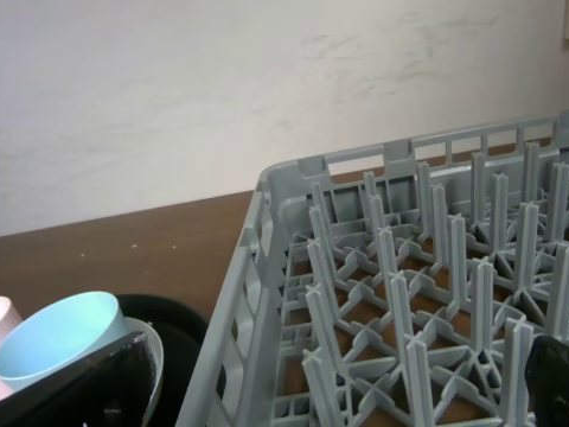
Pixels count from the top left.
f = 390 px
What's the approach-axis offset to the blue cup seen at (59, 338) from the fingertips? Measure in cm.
14.4 centimeters

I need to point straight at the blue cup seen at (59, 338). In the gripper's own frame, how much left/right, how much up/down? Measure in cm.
Left: 20.4 centimeters and down: 13.0 centimeters

